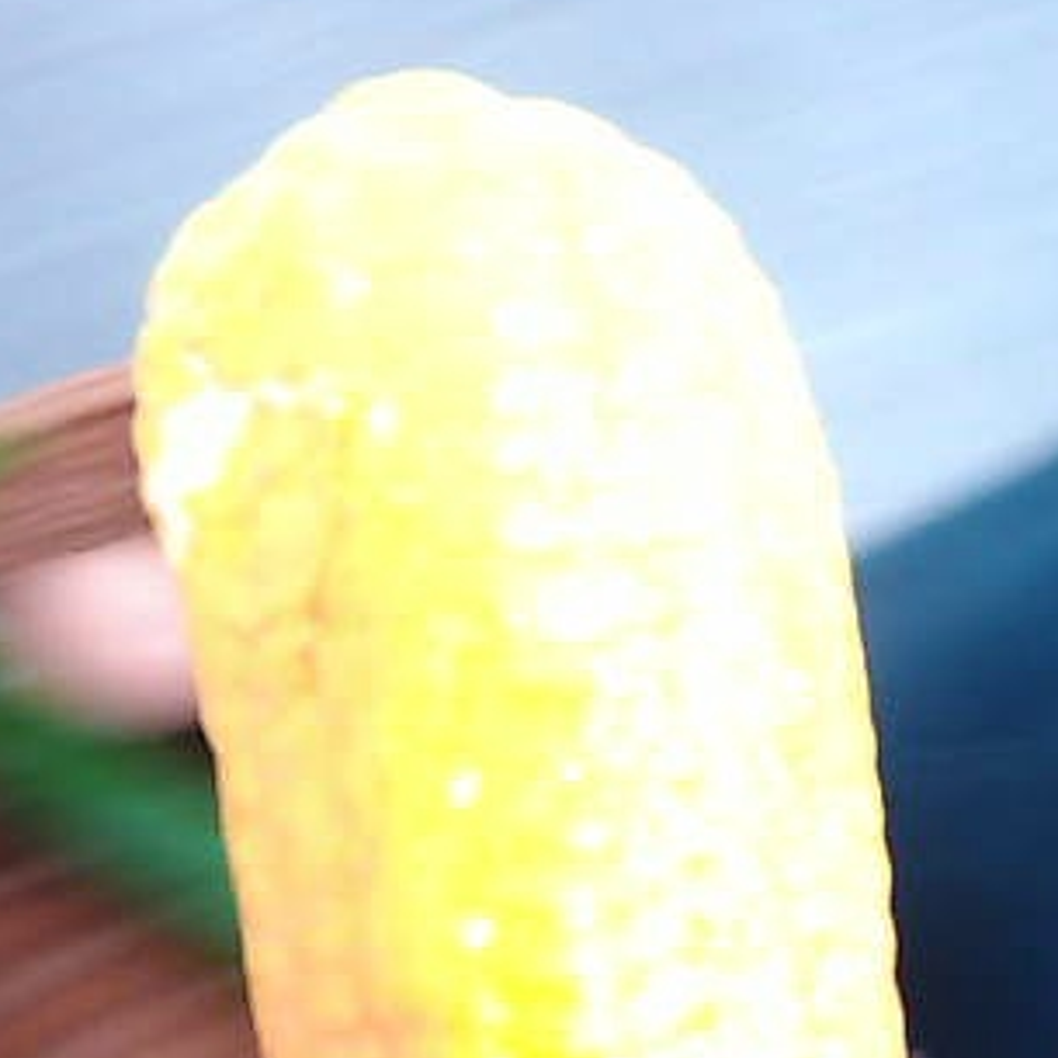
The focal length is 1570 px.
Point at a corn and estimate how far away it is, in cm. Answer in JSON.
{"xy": [525, 796], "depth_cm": 8.4}
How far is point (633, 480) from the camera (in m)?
0.087
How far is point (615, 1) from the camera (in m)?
0.544
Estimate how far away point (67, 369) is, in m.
0.441
